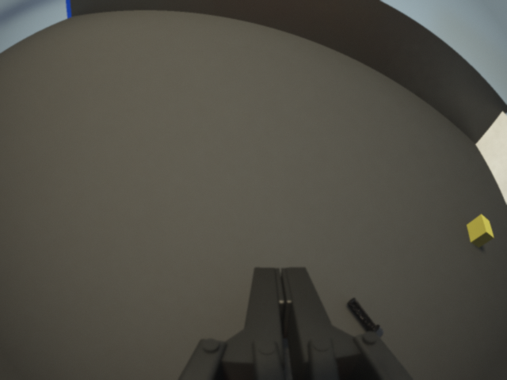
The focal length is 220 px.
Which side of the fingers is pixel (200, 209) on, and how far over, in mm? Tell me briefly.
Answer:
Something like 45 millimeters left.
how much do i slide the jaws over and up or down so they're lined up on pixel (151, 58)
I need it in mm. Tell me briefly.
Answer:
Move the gripper 160 millimeters left and 202 millimeters up.
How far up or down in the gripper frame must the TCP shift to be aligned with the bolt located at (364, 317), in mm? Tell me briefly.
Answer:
Just 25 millimeters down.
